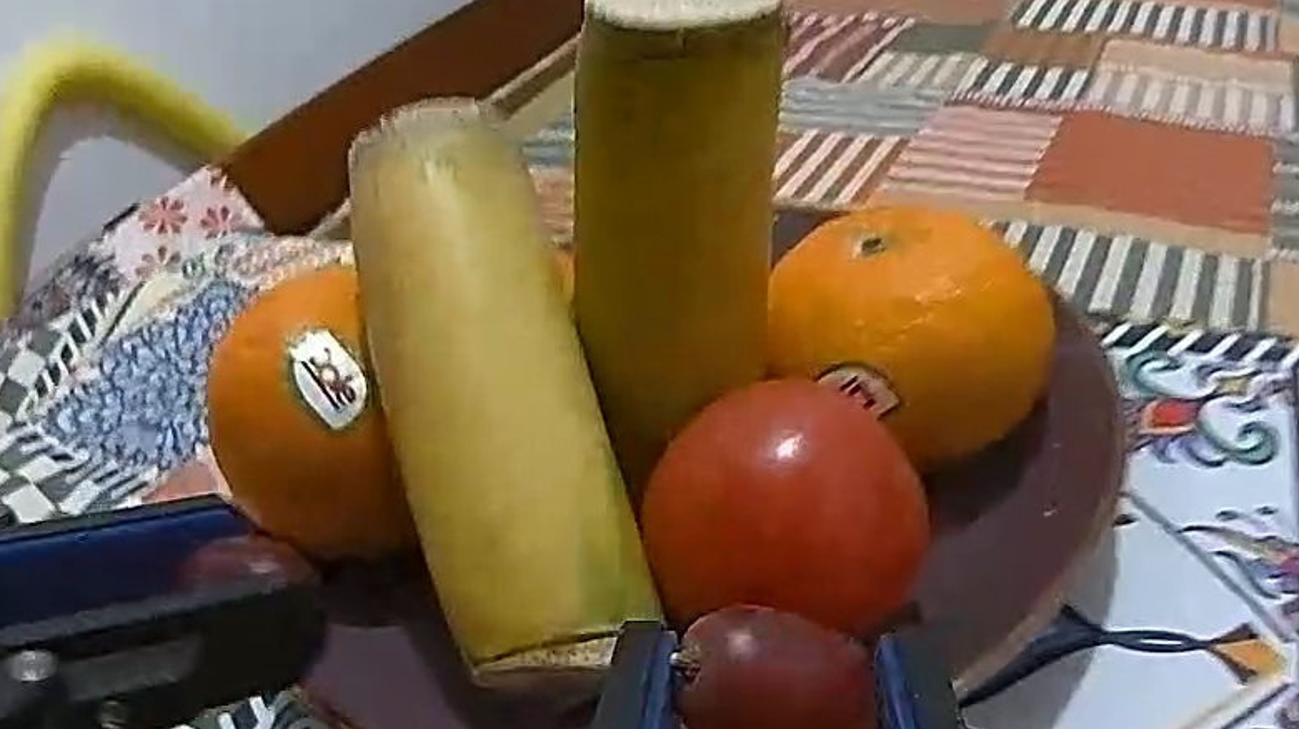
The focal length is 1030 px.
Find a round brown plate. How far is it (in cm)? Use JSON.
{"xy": [1021, 511], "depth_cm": 19.6}
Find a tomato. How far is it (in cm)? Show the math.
Pixel: (790, 503)
Endpoints: (645, 493), (927, 515)
Apparent size = √((927 - 645)² + (515 - 493)²) = 283 px
Physical size ≈ 4.6 cm
Distance = focal length · physical size / apparent size = 1030 · 4.6 / 283 = 16.7 cm
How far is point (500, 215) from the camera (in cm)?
17.9
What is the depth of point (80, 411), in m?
0.313
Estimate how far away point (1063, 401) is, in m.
0.214
